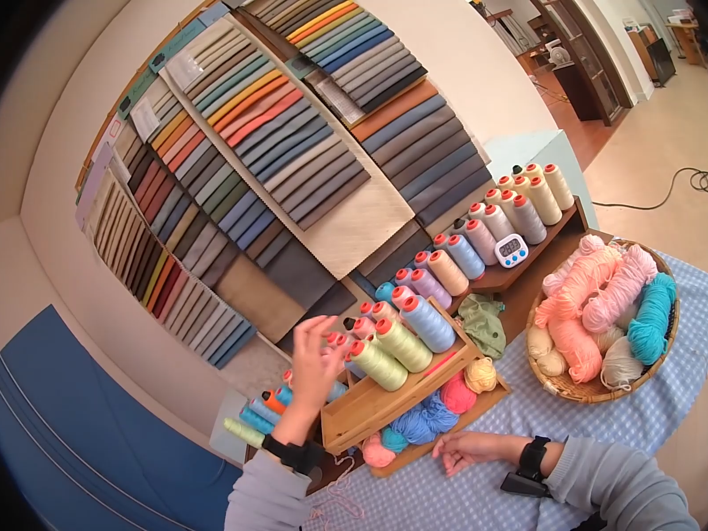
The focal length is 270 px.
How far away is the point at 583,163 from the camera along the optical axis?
4.634 feet

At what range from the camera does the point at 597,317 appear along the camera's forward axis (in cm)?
27.0

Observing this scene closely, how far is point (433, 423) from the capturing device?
0.41 m

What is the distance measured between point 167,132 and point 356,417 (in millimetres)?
702

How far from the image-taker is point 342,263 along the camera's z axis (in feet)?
1.91

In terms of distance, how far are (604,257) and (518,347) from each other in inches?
9.84

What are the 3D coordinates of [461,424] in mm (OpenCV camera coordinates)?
(195, 295, 412)

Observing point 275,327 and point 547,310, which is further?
point 275,327

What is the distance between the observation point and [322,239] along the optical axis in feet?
1.81

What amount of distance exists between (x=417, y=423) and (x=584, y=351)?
1.032 feet

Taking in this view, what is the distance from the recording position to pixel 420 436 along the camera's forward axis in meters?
0.41

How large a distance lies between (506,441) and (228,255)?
2.082 feet

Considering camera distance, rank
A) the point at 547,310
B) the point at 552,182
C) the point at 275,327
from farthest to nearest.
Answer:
the point at 275,327 → the point at 552,182 → the point at 547,310

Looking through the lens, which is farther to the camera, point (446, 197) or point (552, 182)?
point (446, 197)

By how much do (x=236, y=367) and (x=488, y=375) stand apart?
2.034 ft

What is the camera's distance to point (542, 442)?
0.818 ft

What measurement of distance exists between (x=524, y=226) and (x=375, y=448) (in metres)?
0.54

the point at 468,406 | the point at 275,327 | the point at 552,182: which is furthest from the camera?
the point at 275,327

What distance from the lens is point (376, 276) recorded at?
2.126 feet

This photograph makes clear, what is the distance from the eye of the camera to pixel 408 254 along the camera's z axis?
638 mm

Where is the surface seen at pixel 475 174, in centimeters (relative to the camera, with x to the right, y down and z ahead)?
(28.4, -21.8, 57.2)

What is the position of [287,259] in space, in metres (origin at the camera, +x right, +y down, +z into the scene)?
(-0.143, -0.013, 0.573)
